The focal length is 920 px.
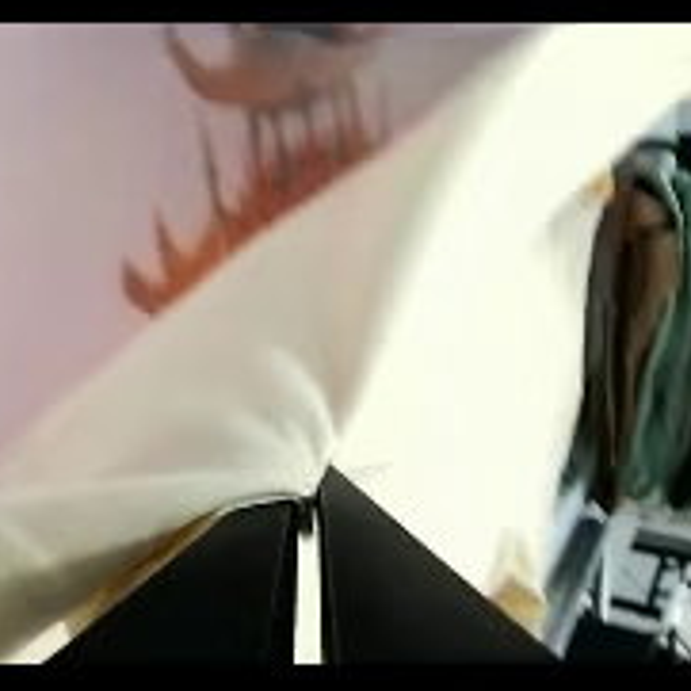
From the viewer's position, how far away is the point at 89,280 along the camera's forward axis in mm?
287

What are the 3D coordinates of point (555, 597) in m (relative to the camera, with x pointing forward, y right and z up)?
(0.870, 0.197, -0.238)

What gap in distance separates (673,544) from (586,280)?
295.0 centimetres

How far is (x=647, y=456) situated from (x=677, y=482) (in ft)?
0.130

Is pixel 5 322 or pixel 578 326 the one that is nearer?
pixel 5 322

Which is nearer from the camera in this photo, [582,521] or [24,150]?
[24,150]

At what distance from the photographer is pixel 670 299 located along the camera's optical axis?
2.964 feet

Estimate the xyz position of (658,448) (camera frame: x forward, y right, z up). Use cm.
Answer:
(95.6, 32.1, -10.6)

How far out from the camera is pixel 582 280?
80.8 cm

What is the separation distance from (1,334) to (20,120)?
0.061 meters

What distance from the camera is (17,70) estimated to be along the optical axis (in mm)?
253

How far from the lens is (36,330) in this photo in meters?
0.271

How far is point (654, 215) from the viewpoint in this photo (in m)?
0.876

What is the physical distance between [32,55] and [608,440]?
2.630 ft

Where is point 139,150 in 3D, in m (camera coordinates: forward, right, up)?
(0.300, -0.068, 0.064)

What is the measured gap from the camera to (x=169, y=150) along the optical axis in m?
0.312

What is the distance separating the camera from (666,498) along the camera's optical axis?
0.962 meters

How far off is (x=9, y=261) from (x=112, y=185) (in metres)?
0.047

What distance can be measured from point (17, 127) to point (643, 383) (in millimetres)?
793

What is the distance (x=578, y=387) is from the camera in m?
0.847

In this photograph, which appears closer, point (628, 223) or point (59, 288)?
point (59, 288)
